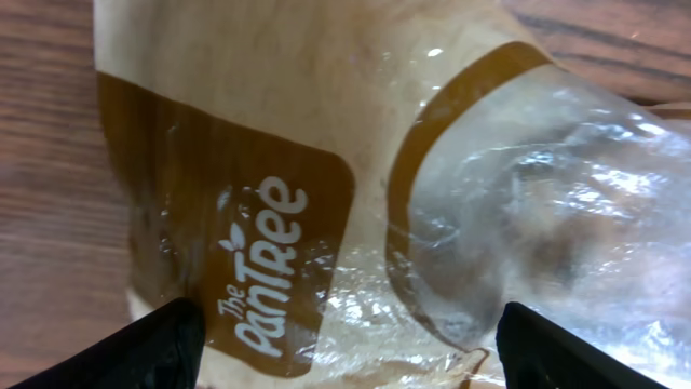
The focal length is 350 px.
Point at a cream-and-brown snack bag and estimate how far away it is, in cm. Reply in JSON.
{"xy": [255, 120], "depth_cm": 7.9}
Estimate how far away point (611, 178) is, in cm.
9.2
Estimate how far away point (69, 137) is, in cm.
10.1
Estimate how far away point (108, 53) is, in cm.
8.7
